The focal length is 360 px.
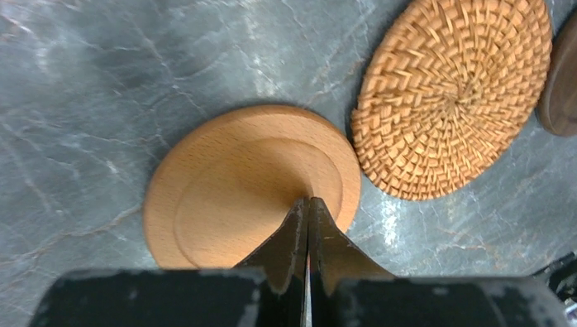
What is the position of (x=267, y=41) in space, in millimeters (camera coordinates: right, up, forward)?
(-7, 40, 119)

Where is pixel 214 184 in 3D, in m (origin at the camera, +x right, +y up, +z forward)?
(-0.026, -0.007, 0.131)

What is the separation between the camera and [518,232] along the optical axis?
0.250m

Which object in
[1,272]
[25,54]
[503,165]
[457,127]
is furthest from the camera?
[503,165]

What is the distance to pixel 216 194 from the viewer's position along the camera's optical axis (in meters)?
0.133

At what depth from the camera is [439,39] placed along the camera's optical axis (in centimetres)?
13.5

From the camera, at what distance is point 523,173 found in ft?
0.704

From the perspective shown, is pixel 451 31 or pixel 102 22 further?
pixel 451 31

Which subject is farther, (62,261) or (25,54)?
(62,261)

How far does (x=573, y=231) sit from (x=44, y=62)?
0.371 meters

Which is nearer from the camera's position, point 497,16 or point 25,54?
point 25,54

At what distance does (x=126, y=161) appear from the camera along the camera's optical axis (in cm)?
12.3

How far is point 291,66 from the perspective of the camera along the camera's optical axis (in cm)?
12.6

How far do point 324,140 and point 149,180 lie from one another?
65 mm

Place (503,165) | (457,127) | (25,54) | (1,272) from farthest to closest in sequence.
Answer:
(503,165)
(457,127)
(1,272)
(25,54)

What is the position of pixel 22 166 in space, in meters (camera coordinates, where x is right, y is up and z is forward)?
(-0.079, -0.001, 0.112)

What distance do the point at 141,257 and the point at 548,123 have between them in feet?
0.707

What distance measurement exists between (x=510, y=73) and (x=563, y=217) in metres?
0.179

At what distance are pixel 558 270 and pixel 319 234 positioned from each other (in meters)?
0.335

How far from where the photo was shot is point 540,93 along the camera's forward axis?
0.586 feet

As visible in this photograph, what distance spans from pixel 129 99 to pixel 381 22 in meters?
0.091

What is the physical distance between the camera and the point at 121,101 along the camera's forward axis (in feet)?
0.370

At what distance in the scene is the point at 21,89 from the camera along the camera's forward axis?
10.2cm
